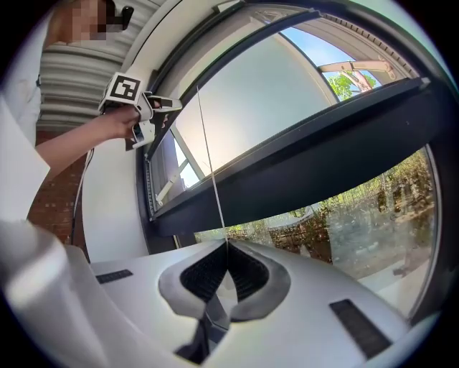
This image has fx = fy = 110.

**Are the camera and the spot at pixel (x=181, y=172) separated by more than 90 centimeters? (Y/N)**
N.

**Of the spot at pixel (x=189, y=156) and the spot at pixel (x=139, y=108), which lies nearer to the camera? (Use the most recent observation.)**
The spot at pixel (x=139, y=108) is closer to the camera.

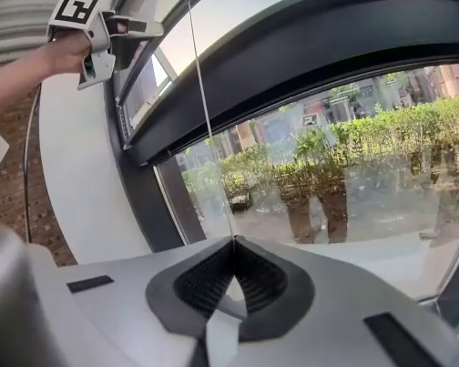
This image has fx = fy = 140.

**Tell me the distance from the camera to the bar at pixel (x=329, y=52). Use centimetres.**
Estimated at 7.9 centimeters.

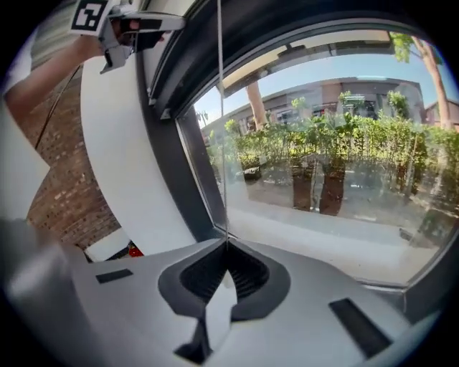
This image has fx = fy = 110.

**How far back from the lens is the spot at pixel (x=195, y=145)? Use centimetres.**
About 42.9 centimeters from the camera.

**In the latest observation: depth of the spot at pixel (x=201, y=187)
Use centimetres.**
Maybe 49.5 centimeters.

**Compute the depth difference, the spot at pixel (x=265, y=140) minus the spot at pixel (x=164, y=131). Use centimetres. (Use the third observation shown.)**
-8.5 centimeters, approximately.

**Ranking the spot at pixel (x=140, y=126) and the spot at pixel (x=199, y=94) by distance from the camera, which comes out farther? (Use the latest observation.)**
Looks like the spot at pixel (x=140, y=126).

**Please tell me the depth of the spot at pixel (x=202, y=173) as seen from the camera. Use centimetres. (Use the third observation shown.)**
47.1 centimeters from the camera.

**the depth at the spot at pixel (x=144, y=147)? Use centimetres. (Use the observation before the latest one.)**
The depth is 32.5 centimeters.

